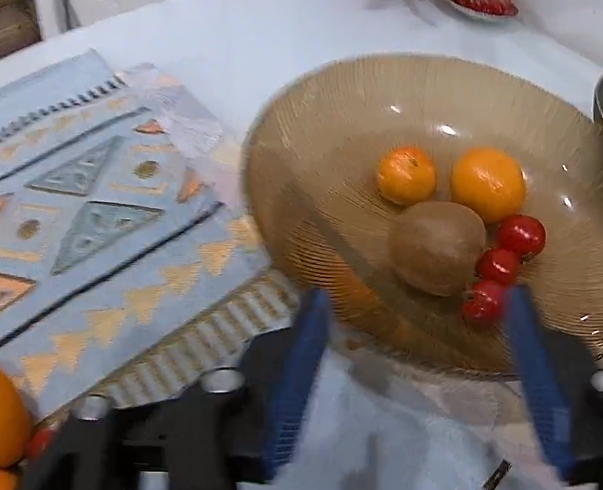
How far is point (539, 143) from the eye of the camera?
0.321m

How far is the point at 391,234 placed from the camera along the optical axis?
27.7 centimetres

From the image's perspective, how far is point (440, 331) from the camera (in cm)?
25.2

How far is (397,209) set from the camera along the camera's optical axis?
319mm

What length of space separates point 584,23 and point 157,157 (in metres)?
0.591

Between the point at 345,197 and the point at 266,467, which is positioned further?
the point at 345,197

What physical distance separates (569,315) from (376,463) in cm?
14.9

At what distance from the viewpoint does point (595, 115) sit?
1.017 ft

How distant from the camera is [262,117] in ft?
0.885

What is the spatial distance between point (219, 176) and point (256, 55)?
8.02 inches

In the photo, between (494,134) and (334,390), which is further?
(494,134)

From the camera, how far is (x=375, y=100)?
13.19 inches

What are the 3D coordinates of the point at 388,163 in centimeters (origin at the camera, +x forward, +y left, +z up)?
(30.9, -6.0, 5.6)

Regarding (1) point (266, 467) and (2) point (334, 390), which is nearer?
(1) point (266, 467)

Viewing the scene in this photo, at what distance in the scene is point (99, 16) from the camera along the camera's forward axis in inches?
22.21

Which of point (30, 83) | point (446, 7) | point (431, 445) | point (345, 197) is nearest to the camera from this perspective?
point (431, 445)

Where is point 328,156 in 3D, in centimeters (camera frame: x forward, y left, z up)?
(32.5, -1.9, 6.4)

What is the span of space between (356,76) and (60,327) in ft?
0.875

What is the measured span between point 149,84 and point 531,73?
1.432 feet

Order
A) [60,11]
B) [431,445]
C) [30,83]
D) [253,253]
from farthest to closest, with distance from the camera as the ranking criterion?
[60,11] > [30,83] > [253,253] > [431,445]

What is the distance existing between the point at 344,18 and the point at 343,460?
1.678 ft

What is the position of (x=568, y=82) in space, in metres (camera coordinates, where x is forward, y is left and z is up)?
(0.470, -0.327, 0.200)

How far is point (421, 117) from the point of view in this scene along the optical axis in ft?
1.135
